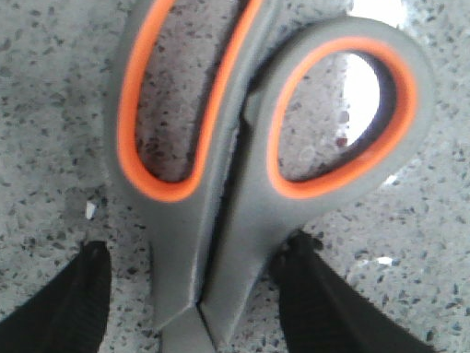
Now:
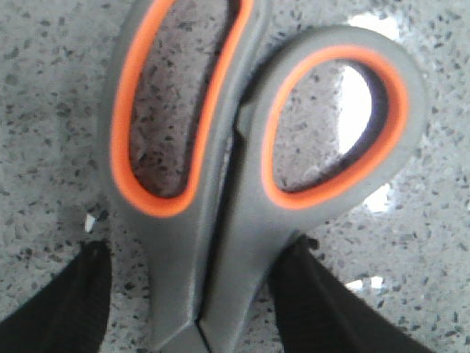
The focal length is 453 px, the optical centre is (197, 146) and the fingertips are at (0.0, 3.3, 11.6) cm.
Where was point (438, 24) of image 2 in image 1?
out of view
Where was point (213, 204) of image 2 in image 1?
[218, 189]
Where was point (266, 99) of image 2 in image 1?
[274, 88]
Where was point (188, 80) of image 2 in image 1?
[195, 69]
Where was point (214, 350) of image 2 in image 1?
[213, 333]
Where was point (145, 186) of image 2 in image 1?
[148, 173]
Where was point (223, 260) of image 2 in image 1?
[225, 245]
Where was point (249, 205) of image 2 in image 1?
[253, 193]
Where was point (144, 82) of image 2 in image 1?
[150, 71]
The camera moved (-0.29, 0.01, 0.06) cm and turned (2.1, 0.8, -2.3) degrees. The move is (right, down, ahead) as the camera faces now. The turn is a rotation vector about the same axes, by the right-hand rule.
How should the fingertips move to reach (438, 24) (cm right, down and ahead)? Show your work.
Match in image 1: out of view, so can't triangulate
Estimated depth ≈ 11.6 cm
Right of the camera = (x - centre x) × depth / focal length = (438 - 197) × 11.6 / 453 = 6.2 cm
Down from the camera = (y - centre y) × depth / focal length = (24 - 146) × 11.6 / 453 = -3.1 cm
From the fingertips = (right, down, depth) - fingertips = (6.2, -3.1, 11.6) - (0.0, 3.3, 11.6) = (6.2, -6.4, 0.0) cm
Between the fingers? no
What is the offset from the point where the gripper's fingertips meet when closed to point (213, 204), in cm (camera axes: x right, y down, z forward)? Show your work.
Match in image 1: (218, 189)
Lens distortion: small
Without the rotation = (218, 189) rotated by (-2.1, -0.8, 2.3) degrees = (210, 206)
Shift in x = 210 - 213 = -3 px, too small to triangulate
Estimated depth ≈ 11.9 cm
Right of the camera = (x - centre x) × depth / focal length = (213 - 197) × 11.9 / 453 = 0.4 cm
Down from the camera = (y - centre y) × depth / focal length = (204 - 146) × 11.9 / 453 = 1.5 cm
From the fingertips = (right, down, depth) - fingertips = (0.4, 1.5, 11.9) - (0.0, 3.3, 11.6) = (0.4, -1.8, 0.3) cm
Between the fingers? maybe
